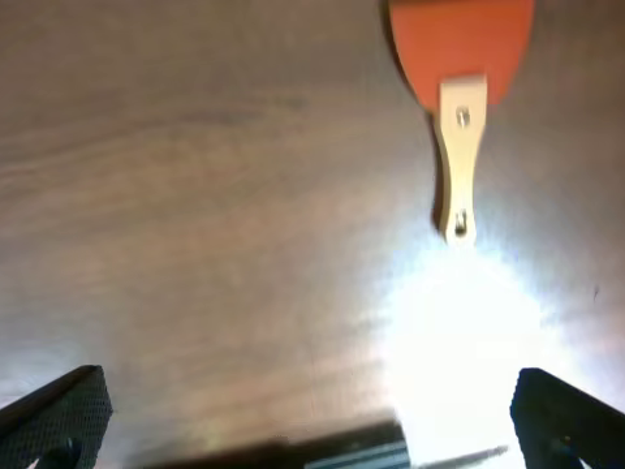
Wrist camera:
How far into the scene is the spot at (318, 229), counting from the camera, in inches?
13.5 in.

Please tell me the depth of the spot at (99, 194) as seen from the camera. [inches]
12.7 in.

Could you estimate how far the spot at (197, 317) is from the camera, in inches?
14.3 in.

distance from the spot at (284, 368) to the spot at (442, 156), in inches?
9.0 in.

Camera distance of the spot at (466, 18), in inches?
11.3 in.

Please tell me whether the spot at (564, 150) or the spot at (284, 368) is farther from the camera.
The spot at (284, 368).

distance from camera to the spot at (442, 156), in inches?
12.8 in.

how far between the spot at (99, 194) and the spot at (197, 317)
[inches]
5.0 in.

